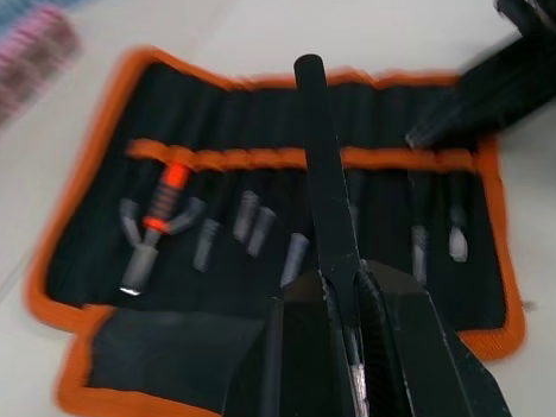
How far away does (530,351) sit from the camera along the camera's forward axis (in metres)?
0.157

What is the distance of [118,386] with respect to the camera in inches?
6.58

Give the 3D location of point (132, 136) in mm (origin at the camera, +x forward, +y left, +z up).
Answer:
(263, 80, 40)

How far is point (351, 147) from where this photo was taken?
230mm

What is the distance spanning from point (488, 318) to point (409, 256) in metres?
0.039

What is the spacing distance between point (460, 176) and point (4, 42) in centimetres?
29.4

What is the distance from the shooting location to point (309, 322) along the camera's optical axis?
2.71 inches

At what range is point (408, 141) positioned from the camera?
8.81 inches

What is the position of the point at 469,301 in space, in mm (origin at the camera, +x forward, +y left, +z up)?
(170, -72, -35)

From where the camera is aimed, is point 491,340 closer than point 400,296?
No

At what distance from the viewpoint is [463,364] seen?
6.4 cm

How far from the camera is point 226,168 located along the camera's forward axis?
239 mm

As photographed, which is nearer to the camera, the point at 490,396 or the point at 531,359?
the point at 490,396

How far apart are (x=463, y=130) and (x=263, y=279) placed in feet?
0.371

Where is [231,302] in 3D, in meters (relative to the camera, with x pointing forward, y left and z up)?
(0.186, 0.019, -0.038)

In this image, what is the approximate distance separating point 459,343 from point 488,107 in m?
0.164

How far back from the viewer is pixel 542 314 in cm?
16.5

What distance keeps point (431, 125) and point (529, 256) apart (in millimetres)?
73

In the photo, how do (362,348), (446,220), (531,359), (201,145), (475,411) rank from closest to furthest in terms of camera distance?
(475,411)
(362,348)
(531,359)
(446,220)
(201,145)

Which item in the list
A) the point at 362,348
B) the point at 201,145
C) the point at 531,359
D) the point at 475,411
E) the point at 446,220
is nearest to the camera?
the point at 475,411

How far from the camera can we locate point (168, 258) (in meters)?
0.208

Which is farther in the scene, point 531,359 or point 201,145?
point 201,145

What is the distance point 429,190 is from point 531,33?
7.9cm
